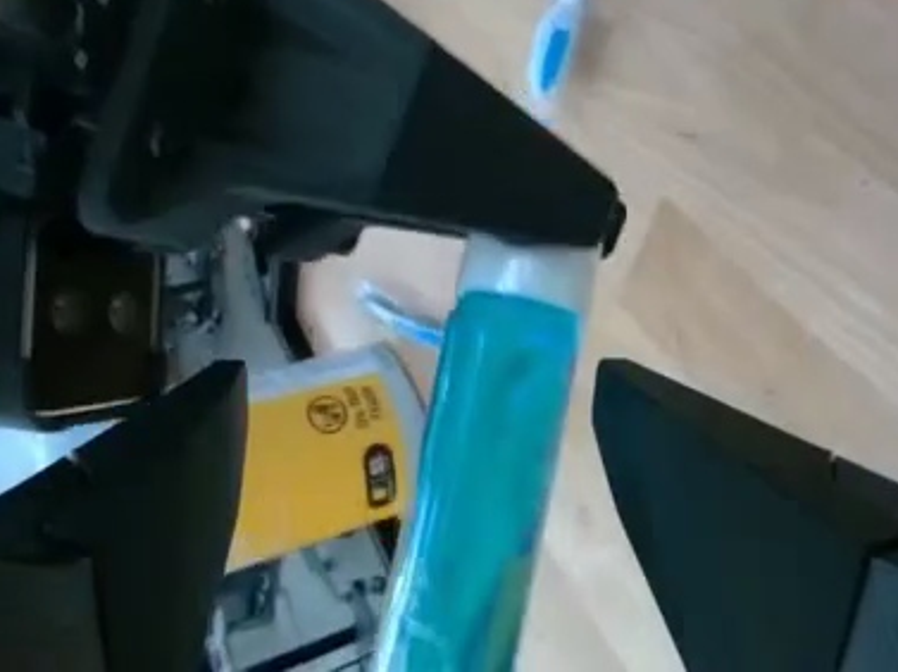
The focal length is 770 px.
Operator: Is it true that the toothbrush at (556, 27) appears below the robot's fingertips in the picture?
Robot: No.
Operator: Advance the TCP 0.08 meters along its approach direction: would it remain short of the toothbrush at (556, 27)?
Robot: Yes.
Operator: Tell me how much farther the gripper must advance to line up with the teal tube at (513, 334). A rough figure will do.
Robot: Roughly 0.01 meters.
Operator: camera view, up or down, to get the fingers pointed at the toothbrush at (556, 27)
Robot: Shift up.
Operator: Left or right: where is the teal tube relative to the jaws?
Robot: My answer: right.
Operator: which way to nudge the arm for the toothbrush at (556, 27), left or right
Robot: My answer: right.
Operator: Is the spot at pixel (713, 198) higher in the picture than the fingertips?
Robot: Yes.
